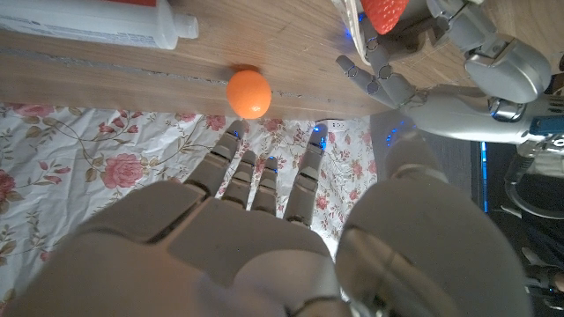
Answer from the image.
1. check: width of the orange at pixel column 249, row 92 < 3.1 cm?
no
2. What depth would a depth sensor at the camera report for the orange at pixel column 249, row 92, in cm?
Close to 30.3 cm.
